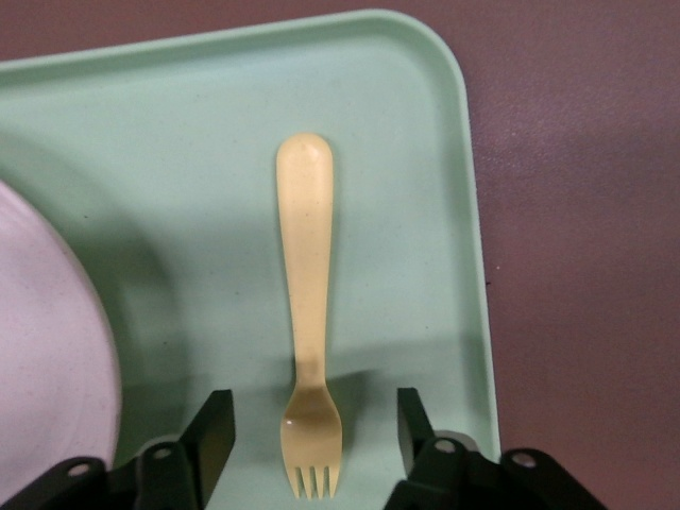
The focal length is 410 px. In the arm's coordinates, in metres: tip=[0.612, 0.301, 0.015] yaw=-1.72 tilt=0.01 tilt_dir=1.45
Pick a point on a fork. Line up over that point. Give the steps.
Fork: pixel (310, 422)
Going straight down, the gripper lands at: (316, 400)
Offset right in the image ≈ -0.003 m
Offset up in the image ≈ -0.009 m
Image right, in the arm's axes = (cos(yaw), sin(yaw)) = (cos(-1.72), sin(-1.72)) = (-0.149, -0.989)
Image up, in the arm's axes = (-sin(yaw), cos(yaw)) = (0.989, -0.149)
Move = offset right × image right + offset up × image up = -0.003 × (-0.149, -0.989) + (-0.009) × (0.989, -0.149) = (-0.008, 0.004) m
New position = tip + move = (0.612, 0.301) + (-0.008, 0.004) = (0.604, 0.305) m
Distance to move = √((-0.008)² + 0.004²) = 0.009 m
Lined up before the move (within 0.02 m)? 0.009 < 0.02, so yes
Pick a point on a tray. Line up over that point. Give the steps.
Tray: pixel (140, 146)
Going straight down, the gripper lands at: (316, 400)
Offset right in the image ≈ -0.067 m
Offset up in the image ≈ 0.103 m
Image right, in the arm's axes = (cos(yaw), sin(yaw)) = (cos(-1.72), sin(-1.72)) = (-0.149, -0.989)
Image up, in the arm's axes = (-sin(yaw), cos(yaw)) = (0.989, -0.149)
Move = offset right × image right + offset up × image up = -0.067 × (-0.149, -0.989) + 0.103 × (0.989, -0.149) = (0.112, 0.051) m
New position = tip + move = (0.612, 0.301) + (0.112, 0.051) = (0.724, 0.352) m
Distance to move = √(0.112² + 0.051²) = 0.123 m
Lined up before the move (within 0.02 m)? 0.123 ≥ 0.02, so no
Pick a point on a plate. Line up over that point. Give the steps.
Plate: pixel (60, 387)
Going straight down, the gripper lands at: (316, 400)
Offset right in the image ≈ -0.107 m
Offset up in the image ≈ 0.006 m
Image right, in the arm's axes = (cos(yaw), sin(yaw)) = (cos(-1.72), sin(-1.72)) = (-0.149, -0.989)
Image up, in the arm's axes = (-sin(yaw), cos(yaw)) = (0.989, -0.149)
Move = offset right × image right + offset up × image up = -0.107 × (-0.149, -0.989) + 0.006 × (0.989, -0.149) = (0.022, 0.105) m
New position = tip + move = (0.612, 0.301) + (0.022, 0.105) = (0.634, 0.406) m
Distance to move = √(0.022² + 0.105²) = 0.107 m
Lined up before the move (within 0.02 m)? 0.107 ≥ 0.02, so no
